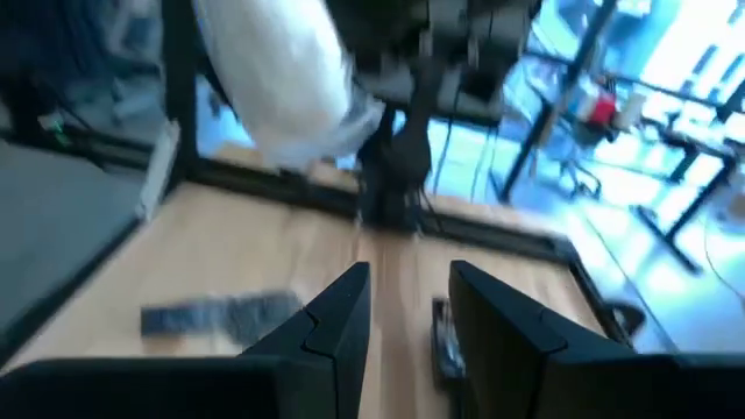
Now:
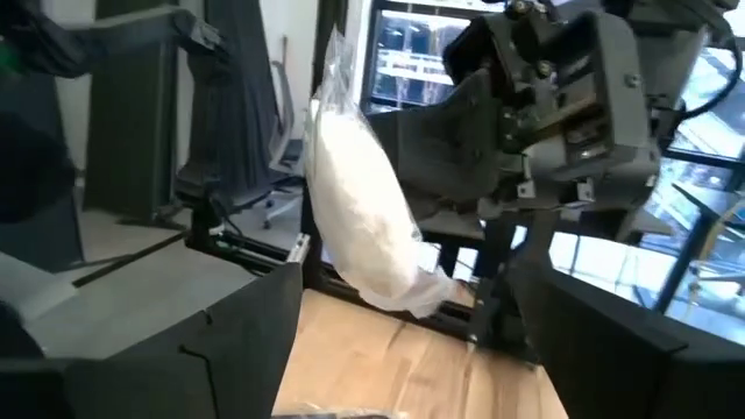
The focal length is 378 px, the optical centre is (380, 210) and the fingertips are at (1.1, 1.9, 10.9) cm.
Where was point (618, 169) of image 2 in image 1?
[498, 35]
